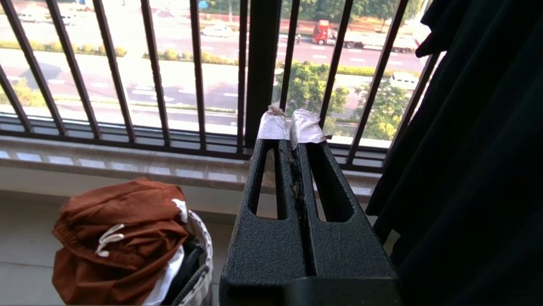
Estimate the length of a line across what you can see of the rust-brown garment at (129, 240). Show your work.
True size ~ 27.0 cm
Opposite edges: (60, 242), (184, 240)
Apparent size = sqrt((184 - 60)**2 + (242 - 240)**2) = 124 px
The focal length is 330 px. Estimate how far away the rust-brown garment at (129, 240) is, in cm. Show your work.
Distance from the camera = focal length * true size / apparent size = 330 * 27.0 / 124 = 71.9 cm
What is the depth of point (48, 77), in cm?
102.9
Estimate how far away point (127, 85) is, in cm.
103.4
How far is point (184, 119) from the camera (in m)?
1.14
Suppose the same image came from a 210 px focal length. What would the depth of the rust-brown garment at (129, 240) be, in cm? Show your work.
Distance from the camera = focal length * true size / apparent size = 210 * 27.0 / 124 = 45.7 cm
